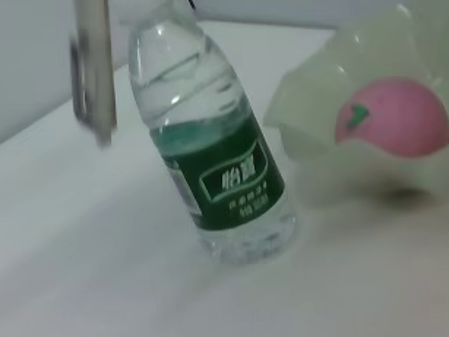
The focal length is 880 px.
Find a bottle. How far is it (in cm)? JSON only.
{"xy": [196, 113], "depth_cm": 48.7}
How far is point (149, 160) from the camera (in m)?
0.722
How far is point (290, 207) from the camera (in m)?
0.530
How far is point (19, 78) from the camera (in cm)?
93.9
